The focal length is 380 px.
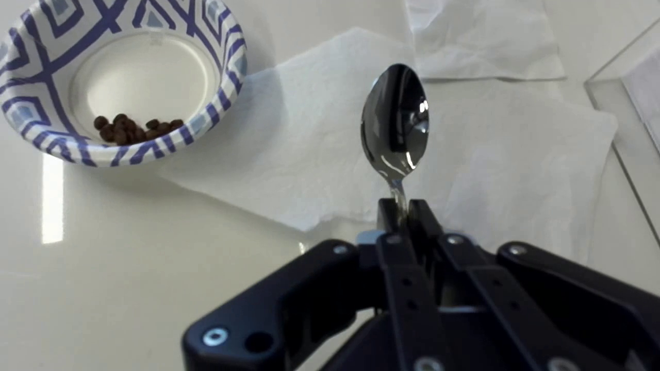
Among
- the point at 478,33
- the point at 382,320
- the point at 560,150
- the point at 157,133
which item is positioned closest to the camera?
the point at 382,320

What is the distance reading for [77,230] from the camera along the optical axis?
23.5 cm

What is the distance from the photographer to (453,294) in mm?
112

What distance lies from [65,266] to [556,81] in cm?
37.5

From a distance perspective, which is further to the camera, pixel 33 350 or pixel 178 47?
pixel 178 47

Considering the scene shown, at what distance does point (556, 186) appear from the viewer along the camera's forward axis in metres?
0.27

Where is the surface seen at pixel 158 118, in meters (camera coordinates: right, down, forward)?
(-0.122, -0.048, 0.264)

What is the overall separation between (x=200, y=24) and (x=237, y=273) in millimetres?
179

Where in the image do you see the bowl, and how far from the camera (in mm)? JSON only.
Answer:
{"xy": [144, 77], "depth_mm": 274}

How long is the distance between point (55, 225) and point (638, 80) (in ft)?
1.40

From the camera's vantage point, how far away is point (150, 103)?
267mm

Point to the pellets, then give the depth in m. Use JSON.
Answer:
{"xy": [120, 129], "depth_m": 0.254}

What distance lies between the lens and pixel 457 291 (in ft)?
0.35

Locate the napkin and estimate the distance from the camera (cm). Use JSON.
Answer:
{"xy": [309, 144], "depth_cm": 26.8}

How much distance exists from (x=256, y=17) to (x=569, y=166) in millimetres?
266

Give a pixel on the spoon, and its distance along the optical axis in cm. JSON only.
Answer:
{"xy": [395, 120], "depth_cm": 17.6}

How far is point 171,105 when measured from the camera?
268mm

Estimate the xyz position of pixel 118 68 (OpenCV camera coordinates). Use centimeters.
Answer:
(-15.5, -8.6, 27.5)

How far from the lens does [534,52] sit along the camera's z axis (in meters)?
0.31

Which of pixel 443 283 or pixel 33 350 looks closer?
pixel 443 283

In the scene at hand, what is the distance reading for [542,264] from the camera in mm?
112
